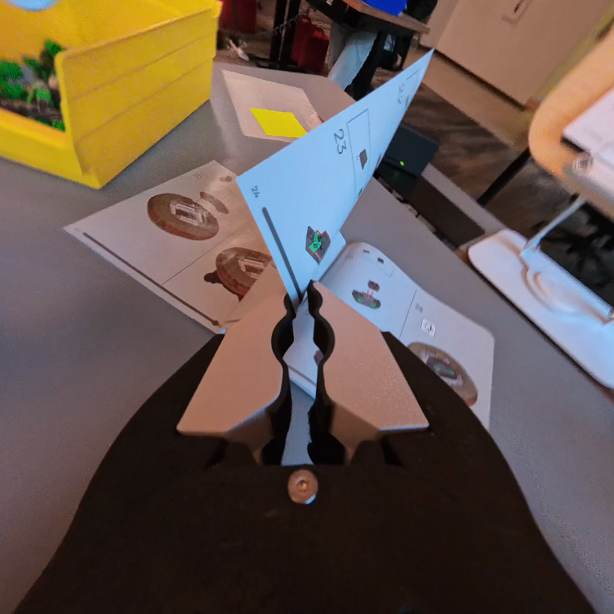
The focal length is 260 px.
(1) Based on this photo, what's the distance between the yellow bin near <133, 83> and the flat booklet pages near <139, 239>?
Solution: 14.4cm
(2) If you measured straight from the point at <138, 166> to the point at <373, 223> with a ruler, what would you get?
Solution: 27.9cm
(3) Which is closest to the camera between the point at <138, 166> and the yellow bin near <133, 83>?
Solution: the yellow bin near <133, 83>
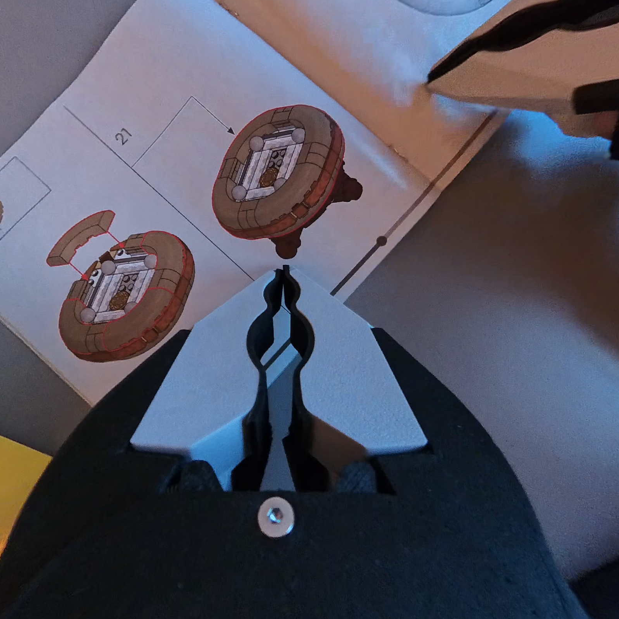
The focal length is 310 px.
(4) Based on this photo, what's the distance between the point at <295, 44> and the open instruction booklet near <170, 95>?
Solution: 6.8cm
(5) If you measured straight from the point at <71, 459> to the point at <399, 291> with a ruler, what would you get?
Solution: 14.1cm
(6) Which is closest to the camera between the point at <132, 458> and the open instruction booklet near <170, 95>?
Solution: the point at <132, 458>
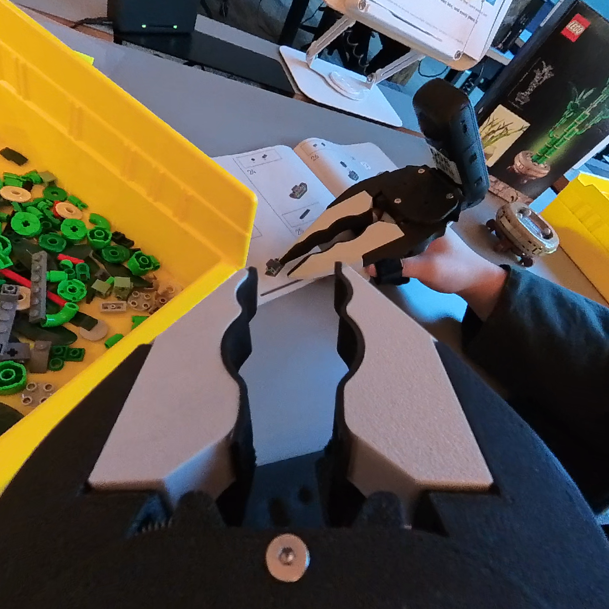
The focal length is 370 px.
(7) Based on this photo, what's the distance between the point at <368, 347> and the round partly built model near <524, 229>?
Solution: 54.0cm
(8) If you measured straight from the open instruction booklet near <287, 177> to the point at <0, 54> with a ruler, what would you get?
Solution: 25.9cm
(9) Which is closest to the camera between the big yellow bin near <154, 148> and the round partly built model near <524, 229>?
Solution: the big yellow bin
